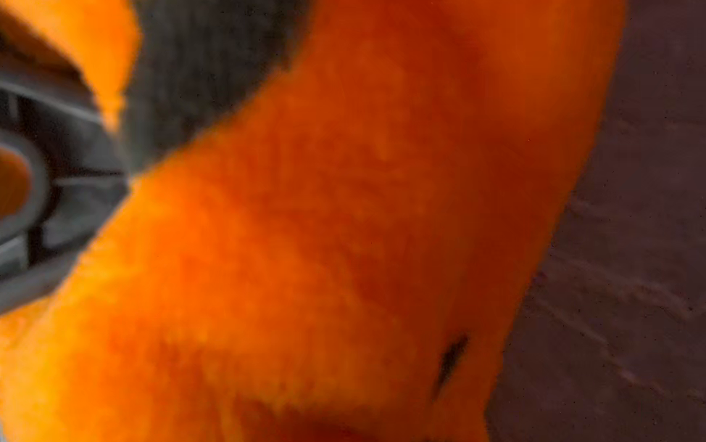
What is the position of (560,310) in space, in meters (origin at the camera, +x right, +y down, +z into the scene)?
(0.045, 0.019, 0.126)

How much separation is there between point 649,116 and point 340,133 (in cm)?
9.5

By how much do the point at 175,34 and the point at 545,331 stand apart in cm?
11.0

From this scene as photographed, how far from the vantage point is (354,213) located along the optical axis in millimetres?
49

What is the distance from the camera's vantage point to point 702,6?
0.383 feet

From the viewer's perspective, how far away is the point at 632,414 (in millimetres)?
121

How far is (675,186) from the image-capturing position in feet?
0.388

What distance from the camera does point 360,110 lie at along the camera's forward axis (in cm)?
4.9

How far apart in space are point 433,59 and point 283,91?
0.61 inches

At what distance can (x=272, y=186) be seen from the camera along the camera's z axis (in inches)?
1.84

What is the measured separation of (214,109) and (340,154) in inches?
0.51

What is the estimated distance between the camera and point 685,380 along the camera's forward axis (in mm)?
118

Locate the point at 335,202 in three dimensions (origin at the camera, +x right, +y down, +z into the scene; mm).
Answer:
(-2, -2, 49)

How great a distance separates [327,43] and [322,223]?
0.016m

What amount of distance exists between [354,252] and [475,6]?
0.028 m

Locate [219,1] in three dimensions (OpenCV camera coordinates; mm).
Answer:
(-12, -19, 44)

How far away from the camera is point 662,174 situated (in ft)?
0.391

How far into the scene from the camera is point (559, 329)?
12.6cm
